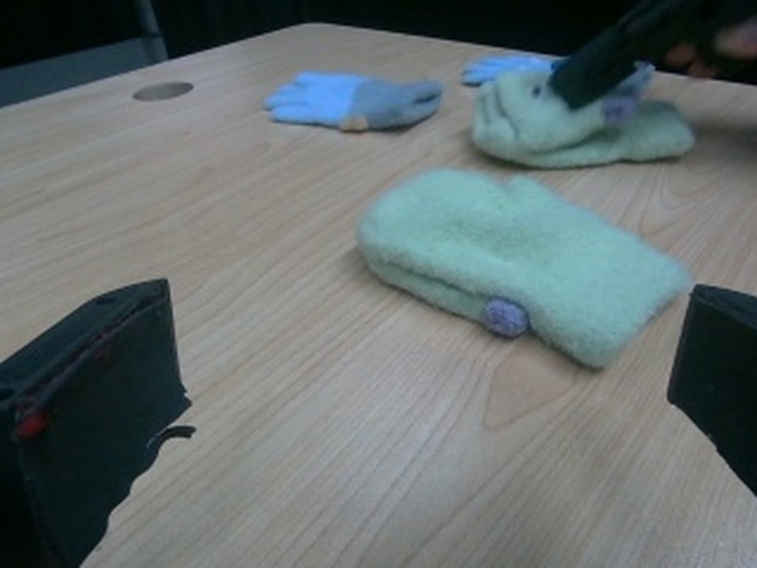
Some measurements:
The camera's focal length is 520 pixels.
Of the plain pale green mitten @ (x=509, y=256) and the blue glove @ (x=356, y=102), which has the smaller depth?
Looks like the plain pale green mitten.

What's the span of the plain pale green mitten @ (x=509, y=256) along its longest direction, in inches?
It's 4.2 inches long.

